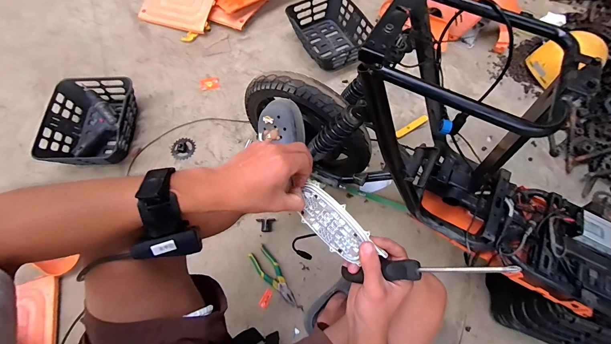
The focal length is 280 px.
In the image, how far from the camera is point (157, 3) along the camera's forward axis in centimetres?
126.5

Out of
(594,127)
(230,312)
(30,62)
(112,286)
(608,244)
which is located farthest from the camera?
(30,62)

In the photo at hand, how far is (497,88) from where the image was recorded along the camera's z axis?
116.5 cm

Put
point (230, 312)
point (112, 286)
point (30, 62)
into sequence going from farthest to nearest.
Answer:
point (30, 62) → point (230, 312) → point (112, 286)

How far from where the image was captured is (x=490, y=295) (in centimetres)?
82.9

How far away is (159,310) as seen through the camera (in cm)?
37.5

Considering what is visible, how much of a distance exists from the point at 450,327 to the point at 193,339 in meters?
0.724

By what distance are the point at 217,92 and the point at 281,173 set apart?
934 millimetres

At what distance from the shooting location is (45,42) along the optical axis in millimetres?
1222

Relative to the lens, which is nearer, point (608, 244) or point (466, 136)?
point (608, 244)

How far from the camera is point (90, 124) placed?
1049mm

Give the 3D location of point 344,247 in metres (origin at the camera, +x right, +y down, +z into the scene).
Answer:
(0.050, 0.096, 0.362)

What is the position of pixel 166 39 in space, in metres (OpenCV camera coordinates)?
(-0.606, -0.574, 1.238)

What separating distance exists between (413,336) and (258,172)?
1.089ft

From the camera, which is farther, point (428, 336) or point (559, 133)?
point (559, 133)

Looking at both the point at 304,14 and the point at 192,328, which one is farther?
the point at 304,14

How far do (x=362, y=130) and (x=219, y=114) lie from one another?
61.8 centimetres

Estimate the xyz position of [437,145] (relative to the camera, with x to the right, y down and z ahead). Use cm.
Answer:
(32.2, -6.4, 69.5)

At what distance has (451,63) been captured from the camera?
1221 mm

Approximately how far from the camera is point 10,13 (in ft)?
4.203

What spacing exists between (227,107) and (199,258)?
546 mm

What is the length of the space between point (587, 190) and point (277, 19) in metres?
1.376

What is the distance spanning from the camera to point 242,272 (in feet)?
2.834
